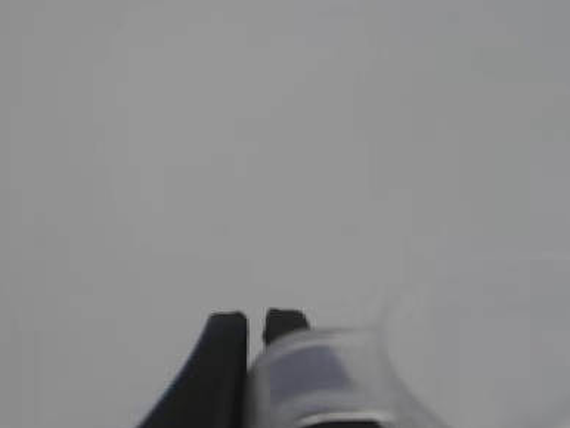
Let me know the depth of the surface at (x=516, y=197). 14.1 inches
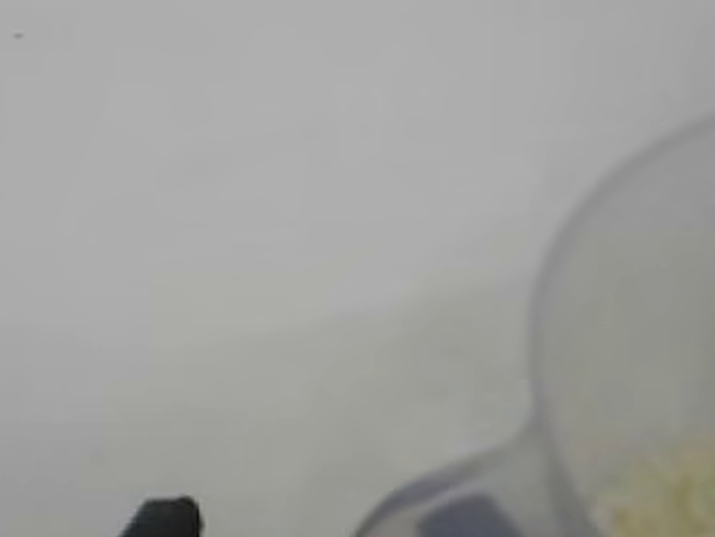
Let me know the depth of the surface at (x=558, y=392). 7.5 inches
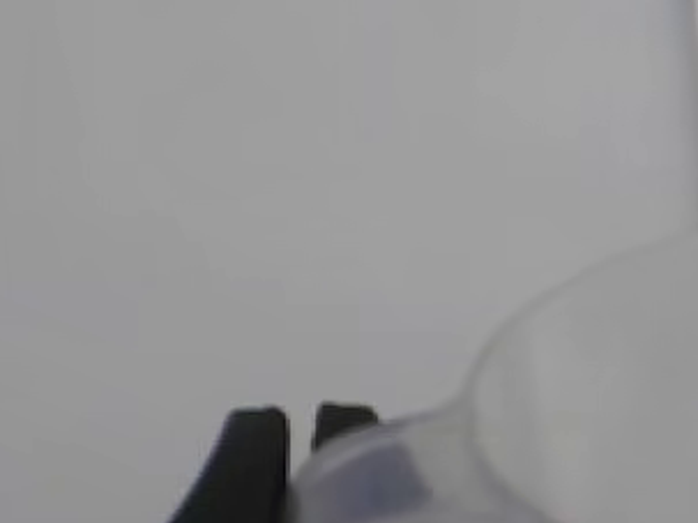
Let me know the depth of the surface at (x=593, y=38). 28.8 inches
